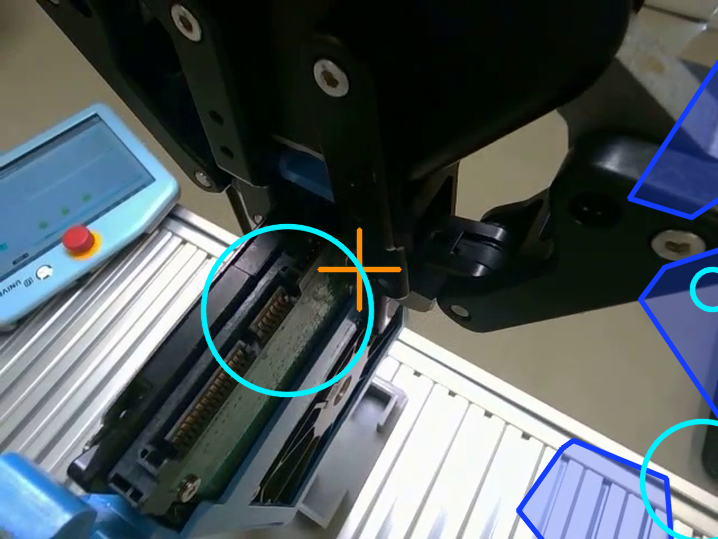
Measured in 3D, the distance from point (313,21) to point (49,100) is 2290 millimetres.
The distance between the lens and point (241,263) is 106 millimetres.
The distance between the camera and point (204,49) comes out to 69 millimetres.
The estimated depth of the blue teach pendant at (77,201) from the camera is 521 millimetres.
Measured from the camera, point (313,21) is 63 millimetres away.
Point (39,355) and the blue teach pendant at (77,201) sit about 180 millimetres from each other.
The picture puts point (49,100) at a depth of 1840 millimetres.
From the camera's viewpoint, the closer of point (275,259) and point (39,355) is point (275,259).
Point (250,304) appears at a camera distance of 103 millimetres.
